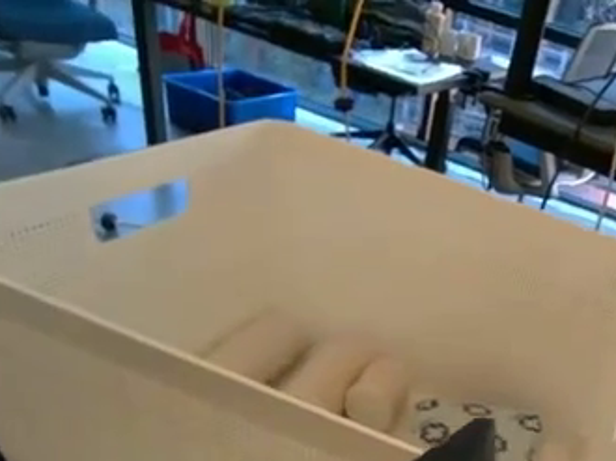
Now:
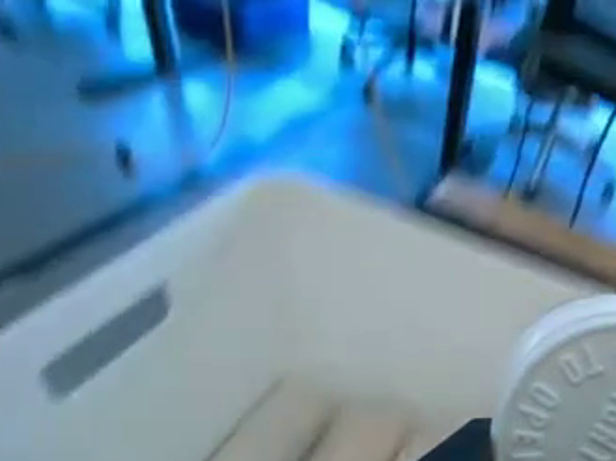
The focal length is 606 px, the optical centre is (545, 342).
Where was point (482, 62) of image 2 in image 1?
[454, 149]
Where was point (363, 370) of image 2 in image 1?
[339, 297]
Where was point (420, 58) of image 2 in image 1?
[397, 153]
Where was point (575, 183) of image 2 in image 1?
hidden
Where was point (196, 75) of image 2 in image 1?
hidden
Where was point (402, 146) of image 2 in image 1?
hidden
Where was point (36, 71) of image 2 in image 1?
[32, 149]
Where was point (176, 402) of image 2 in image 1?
[182, 295]
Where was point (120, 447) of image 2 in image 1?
[135, 315]
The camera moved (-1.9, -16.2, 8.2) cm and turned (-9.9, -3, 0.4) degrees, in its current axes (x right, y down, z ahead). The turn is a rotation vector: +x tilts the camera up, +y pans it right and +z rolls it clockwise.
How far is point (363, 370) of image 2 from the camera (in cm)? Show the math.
Same point in image 1: (339, 297)
Lens distortion: small
Corrected for the turn = (339, 297) rotated by (9.9, 3, -0.4) degrees = (368, 192)
Disparity in y = 192 - 370 = -178 px
Pixels from centre = 192 - 342 = -150 px
Depth = (focal length * move down - pixels from centre * move ahead) / disparity = (606 * (-16.2) - (-150) * 8.2) / (-178) = (-9817.2 - (-1230)) / (-178) = -8587.2 / (-178) = 48.2 cm
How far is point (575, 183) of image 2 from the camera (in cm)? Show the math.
Same point in image 1: hidden, so can't triangulate
Estimated depth ~ 276.5 cm
